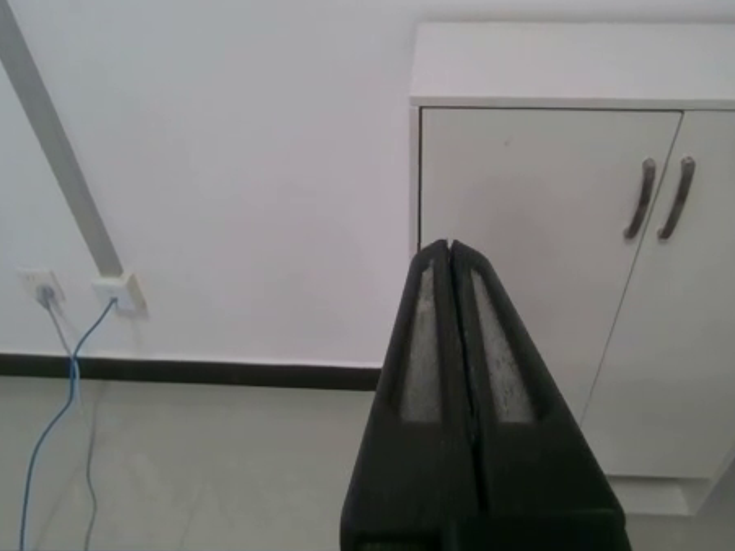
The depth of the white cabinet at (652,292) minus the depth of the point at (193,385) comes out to -0.681 m.
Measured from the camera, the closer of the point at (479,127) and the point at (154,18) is the point at (479,127).
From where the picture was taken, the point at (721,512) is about 1.036 m away.
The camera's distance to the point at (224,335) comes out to 1.251 m.
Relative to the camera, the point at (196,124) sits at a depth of 0.923 m.
